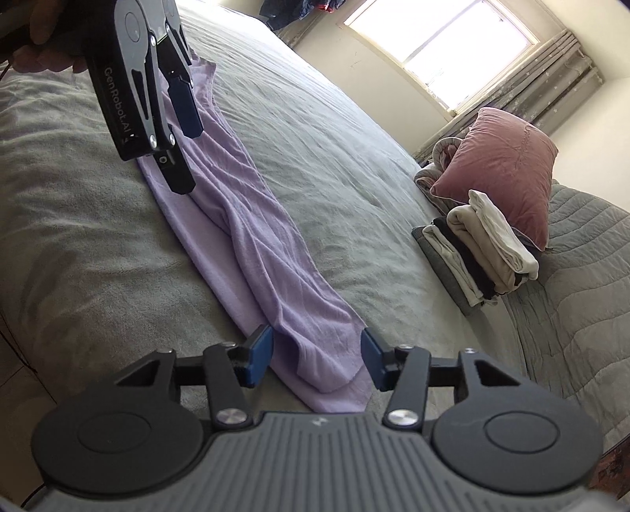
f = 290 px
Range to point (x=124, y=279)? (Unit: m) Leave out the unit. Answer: 0.129
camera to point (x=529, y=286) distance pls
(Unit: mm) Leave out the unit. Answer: 773
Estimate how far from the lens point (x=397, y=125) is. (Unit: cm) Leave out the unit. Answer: 234.5
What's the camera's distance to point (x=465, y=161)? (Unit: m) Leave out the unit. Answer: 0.808
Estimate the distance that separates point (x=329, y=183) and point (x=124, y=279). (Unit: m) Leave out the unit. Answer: 0.329
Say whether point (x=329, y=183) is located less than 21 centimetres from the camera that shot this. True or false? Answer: false
